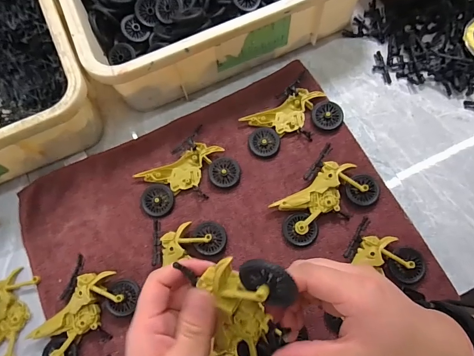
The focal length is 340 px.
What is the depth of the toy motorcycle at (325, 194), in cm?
37.8
